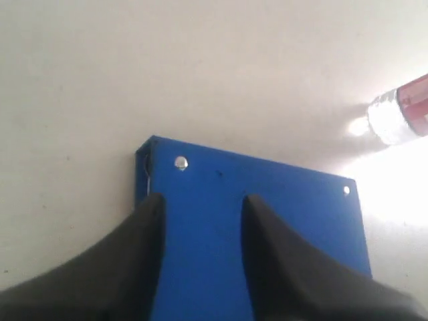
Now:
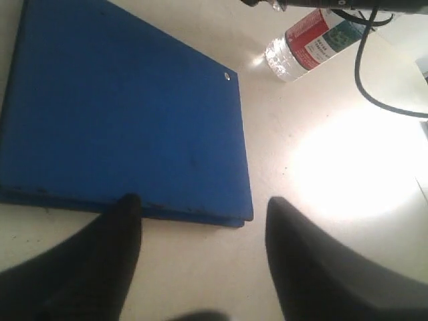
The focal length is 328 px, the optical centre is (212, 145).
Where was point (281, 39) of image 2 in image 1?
[392, 100]
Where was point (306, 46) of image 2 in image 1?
[426, 116]
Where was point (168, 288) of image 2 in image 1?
out of view
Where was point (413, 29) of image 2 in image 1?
out of view
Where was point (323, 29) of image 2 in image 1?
out of view
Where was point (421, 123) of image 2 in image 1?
out of view
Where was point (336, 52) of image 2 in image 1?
out of view
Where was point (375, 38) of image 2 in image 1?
out of view
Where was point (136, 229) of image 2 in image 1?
on the gripper
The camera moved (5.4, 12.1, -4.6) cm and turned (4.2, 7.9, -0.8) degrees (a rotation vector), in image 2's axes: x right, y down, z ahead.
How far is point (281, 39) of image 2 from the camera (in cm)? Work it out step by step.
In image 1: (392, 100)
Lens distortion: small
Corrected for the turn = (392, 100) rotated by (-4.2, -7.9, 0.8) degrees = (336, 128)
Parallax in y = 128 - 39 = 89 px
Pixels from centre = 128 - 145 = -17 px
Depth = (focal length * move down - pixels from centre * move ahead) / parallax = (328 * 12.1 - (-17) * (-4.6)) / 89 = (3968.8 - 78.2) / 89 = 3890.6 / 89 = 43.7 cm
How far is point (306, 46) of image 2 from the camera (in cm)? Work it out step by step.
In image 1: (426, 116)
Lens distortion: small
Corrected for the turn = (426, 116) rotated by (-4.2, -7.9, 0.8) degrees = (366, 144)
Parallax in y = 144 - 46 = 98 px
Pixels from centre = 144 - 145 = -1 px
Depth = (focal length * move down - pixels from centre * move ahead) / parallax = (328 * 12.1 - (-1) * (-4.6)) / 98 = (3968.8 - 4.6) / 98 = 3964.2 / 98 = 40.5 cm
